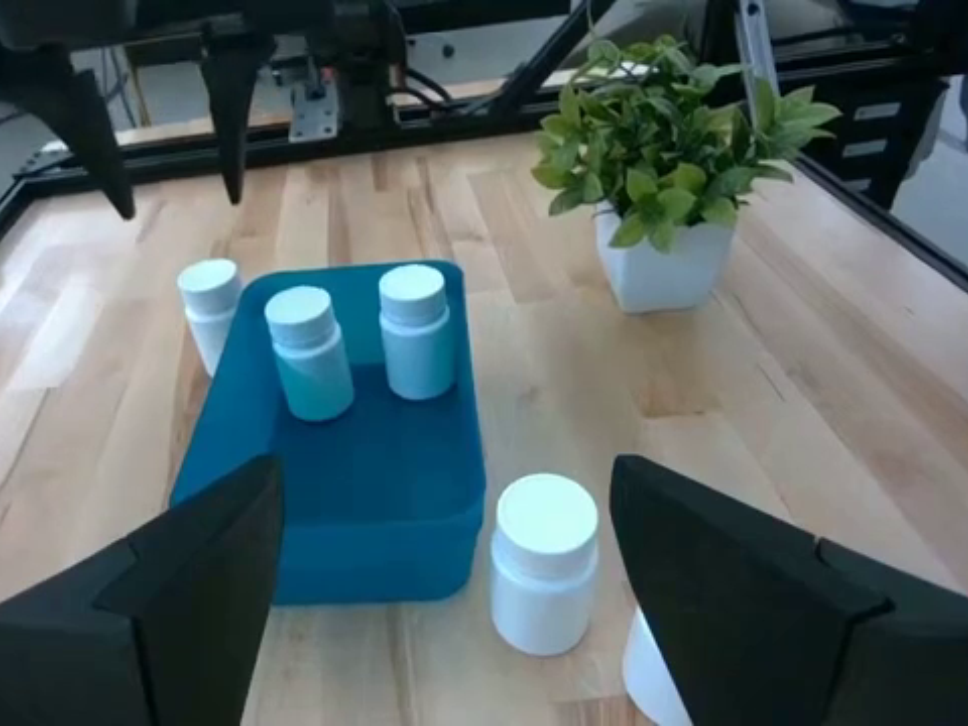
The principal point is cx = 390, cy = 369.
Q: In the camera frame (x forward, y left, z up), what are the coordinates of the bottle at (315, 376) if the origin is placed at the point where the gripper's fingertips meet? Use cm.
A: (25.0, 5.2, 1.8)
